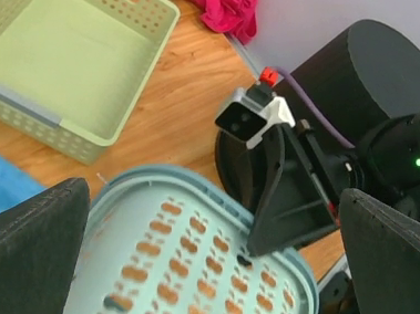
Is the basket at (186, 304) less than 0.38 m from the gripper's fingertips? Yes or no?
yes
